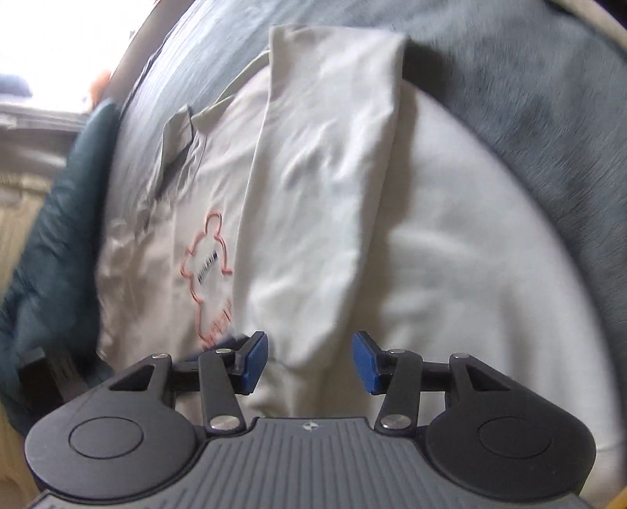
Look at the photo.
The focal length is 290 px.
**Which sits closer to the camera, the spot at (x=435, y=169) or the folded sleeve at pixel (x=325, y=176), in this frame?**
Should be the spot at (x=435, y=169).

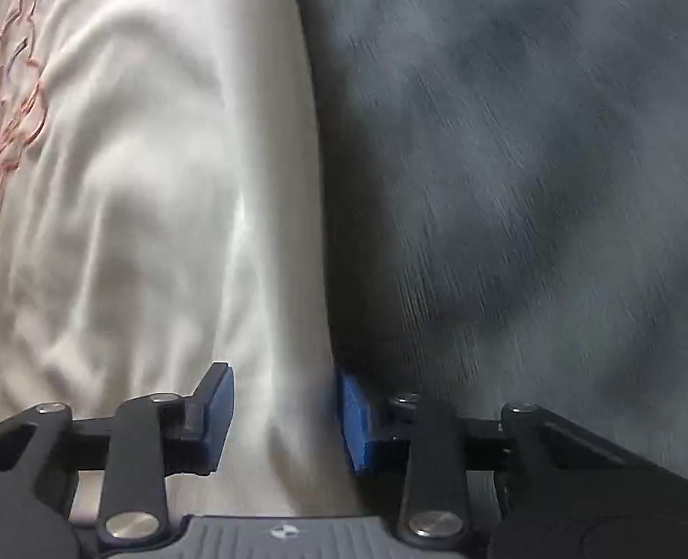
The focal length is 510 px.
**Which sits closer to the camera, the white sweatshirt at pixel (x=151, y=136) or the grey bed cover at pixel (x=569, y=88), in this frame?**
Should be the grey bed cover.

